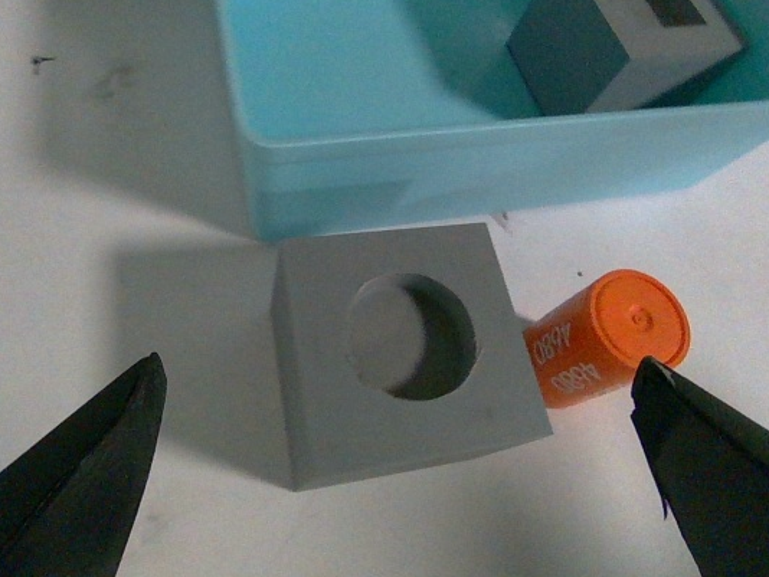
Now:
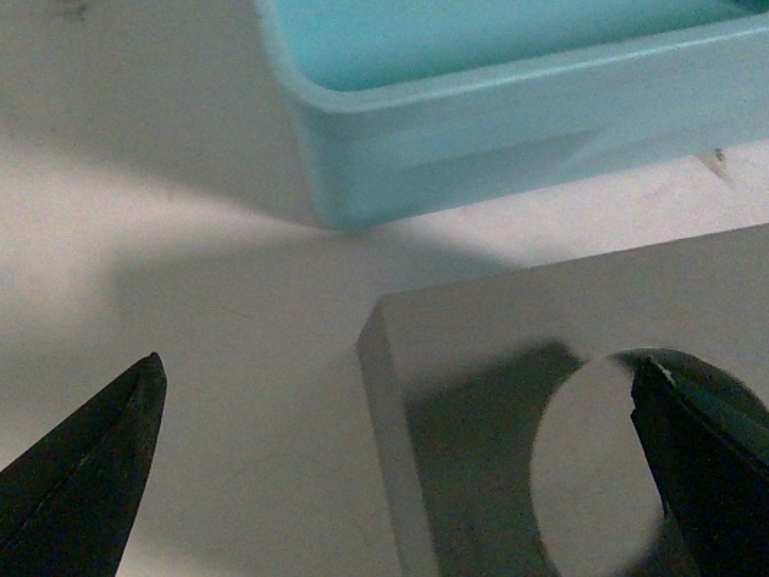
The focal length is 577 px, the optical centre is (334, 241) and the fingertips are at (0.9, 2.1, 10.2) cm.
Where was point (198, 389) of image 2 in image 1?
[166, 332]
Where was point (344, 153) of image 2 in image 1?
[268, 175]
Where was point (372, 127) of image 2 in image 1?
[284, 158]
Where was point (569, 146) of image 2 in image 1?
[399, 191]
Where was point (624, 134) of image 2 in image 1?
[430, 187]
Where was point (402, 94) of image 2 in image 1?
[303, 141]
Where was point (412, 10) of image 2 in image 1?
[321, 108]
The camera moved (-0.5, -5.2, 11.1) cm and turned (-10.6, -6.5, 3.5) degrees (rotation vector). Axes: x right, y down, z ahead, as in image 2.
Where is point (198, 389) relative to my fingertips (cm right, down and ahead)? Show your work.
In image 1: (166, 332)
Lens distortion: small
Without the rotation = (166, 332) rotated by (10.6, 6.5, -3.5) degrees = (239, 231)
Disparity in y = 231 − 389 = -158 px
Pixels from centre = 231 − 241 = -10 px
Depth = (focal length × move down − pixels from centre × move ahead) / disparity = (577 × (-5.2) − (-10) × 11.1) / (-158) = (-3000.4 − (-111)) / (-158) = -2889.4 / (-158) = 18.3 cm
Right of the camera = (x − centre x) × depth / focal length = (198 − 334) × 18.3 / 577 = -4.3 cm
Down from the camera = (y − centre y) × depth / focal length = (389 − 241) × 18.3 / 577 = 4.7 cm
Offset = (right, down, depth) − fingertips = (-4.3, 4.7, 18.3) − (0.9, 2.1, 10.2) = (-5.2, 2.6, 8.1) cm
Is that point where the fingertips would close? no
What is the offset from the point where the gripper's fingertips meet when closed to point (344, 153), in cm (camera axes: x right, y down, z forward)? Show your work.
In image 1: (268, 175)
Lens distortion: small
Without the rotation = (268, 175) rotated by (10.6, 6.5, -3.5) degrees = (325, 66)
Disparity in y = 66 − 153 = -87 px
Pixels from centre = 66 − 241 = -175 px
Depth = (focal length × move down − pixels from centre × move ahead) / disparity = (577 × (-5.2) − (-175) × 11.1) / (-87) = (-3000.4 − (-1942.5)) / (-87) = -1057.9 / (-87) = 12.2 cm
Right of the camera = (x − centre x) × depth / focal length = (344 − 334) × 12.2 / 577 = 0.2 cm
Down from the camera = (y − centre y) × depth / focal length = (153 − 241) × 12.2 / 577 = -1.9 cm
Offset = (right, down, depth) − fingertips = (0.2, -1.9, 12.2) − (0.9, 2.1, 10.2) = (-0.7, -4.0, 2.0) cm
Is that point where the fingertips would close? no
